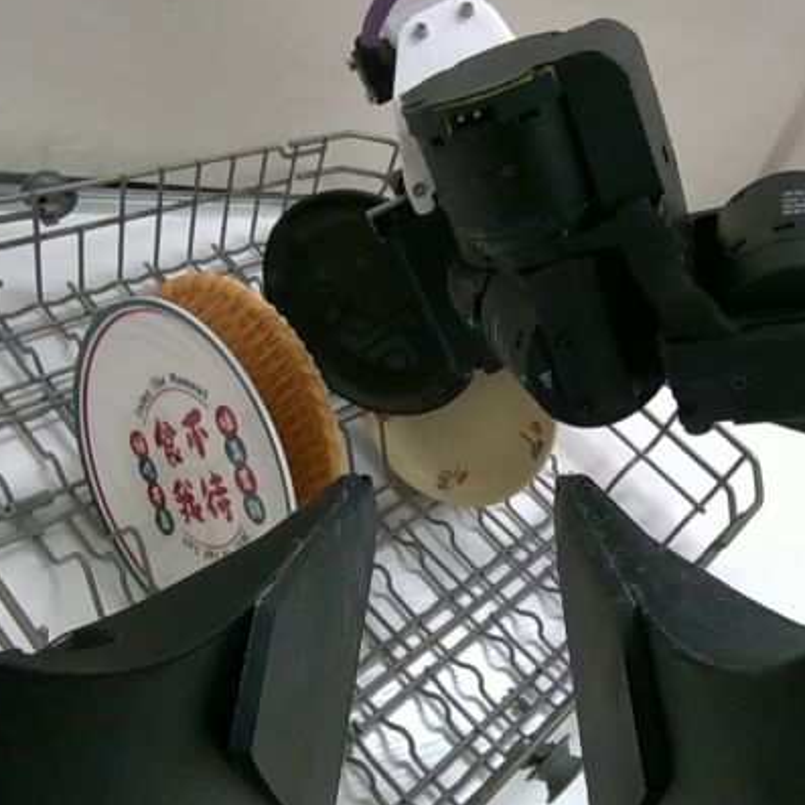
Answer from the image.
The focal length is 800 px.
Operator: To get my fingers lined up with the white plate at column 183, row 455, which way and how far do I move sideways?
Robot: 14.7 cm to the left to line up with the white plate at column 183, row 455.
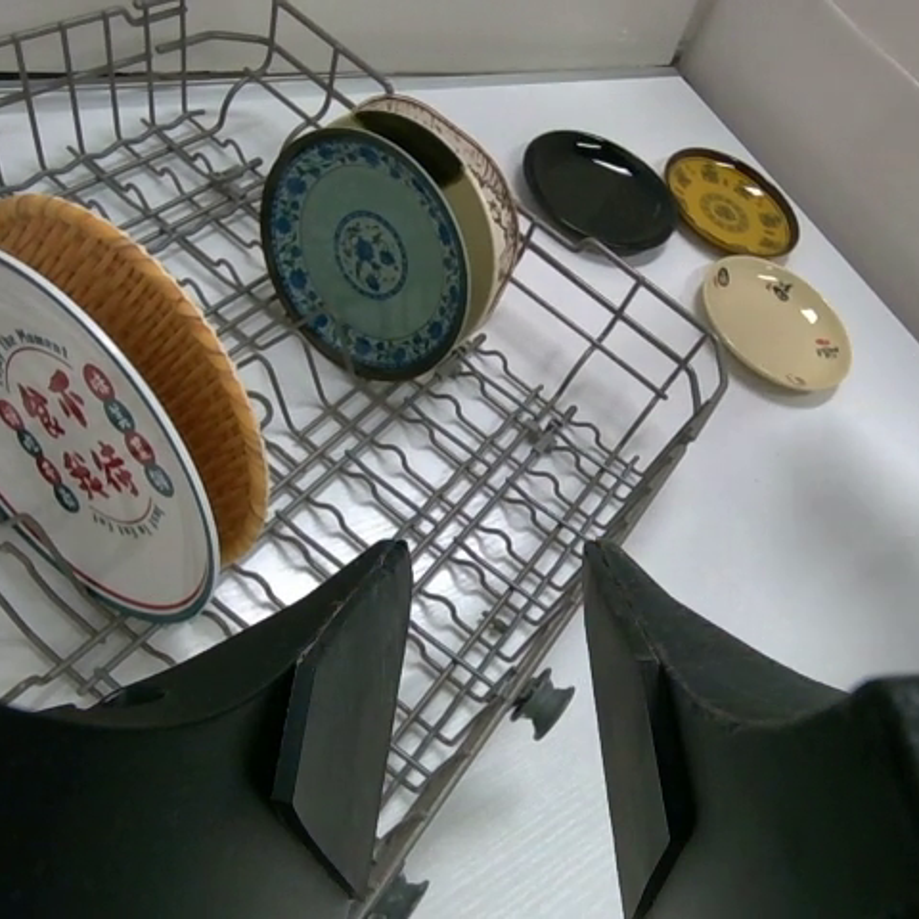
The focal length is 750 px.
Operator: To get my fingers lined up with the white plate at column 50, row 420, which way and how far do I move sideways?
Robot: 19.2 cm to the left to line up with the white plate at column 50, row 420.
